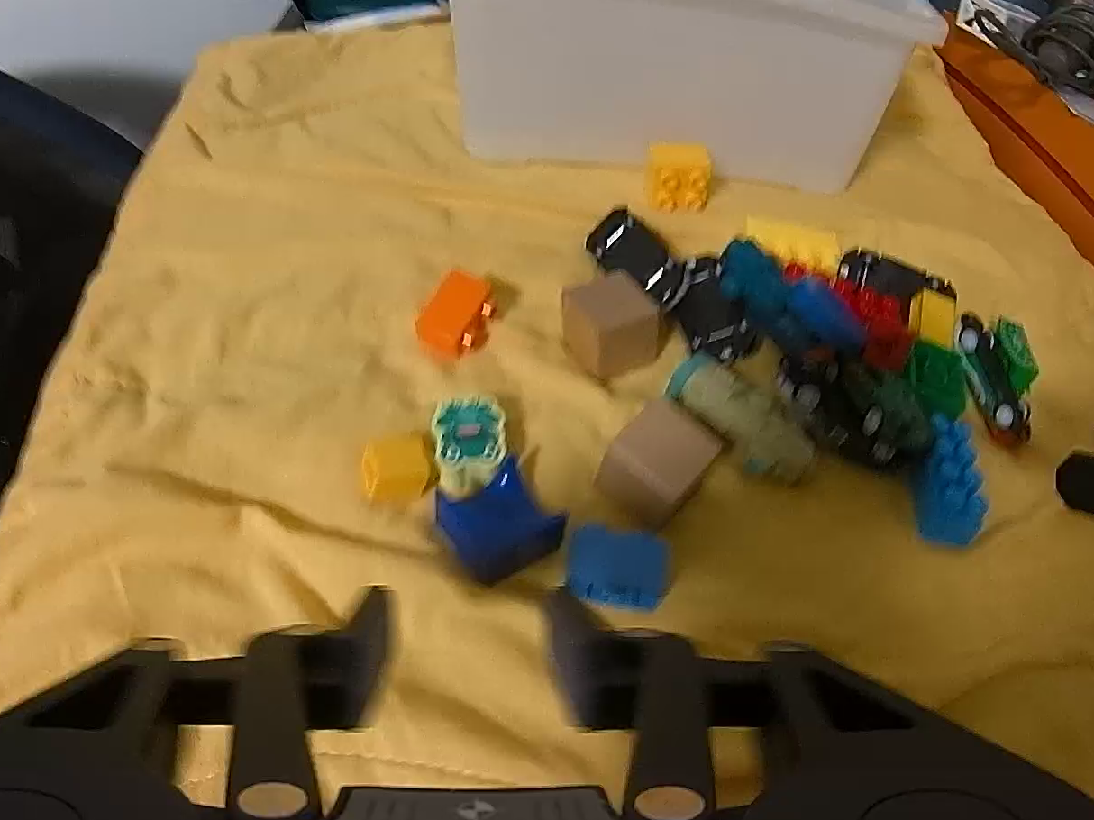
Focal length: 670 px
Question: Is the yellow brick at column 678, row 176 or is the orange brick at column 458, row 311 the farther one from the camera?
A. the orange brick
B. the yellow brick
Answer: B. the yellow brick

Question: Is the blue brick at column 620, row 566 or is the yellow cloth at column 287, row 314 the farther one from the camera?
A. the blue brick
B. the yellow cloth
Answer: B. the yellow cloth

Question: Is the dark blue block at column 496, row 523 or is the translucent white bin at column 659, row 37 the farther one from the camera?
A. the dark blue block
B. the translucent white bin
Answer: B. the translucent white bin

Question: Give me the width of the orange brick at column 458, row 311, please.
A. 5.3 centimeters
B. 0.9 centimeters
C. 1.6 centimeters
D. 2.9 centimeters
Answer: D. 2.9 centimeters

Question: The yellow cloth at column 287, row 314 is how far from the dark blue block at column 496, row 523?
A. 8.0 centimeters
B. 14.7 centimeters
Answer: B. 14.7 centimeters

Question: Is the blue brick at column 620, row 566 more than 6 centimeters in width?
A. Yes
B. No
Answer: B. No

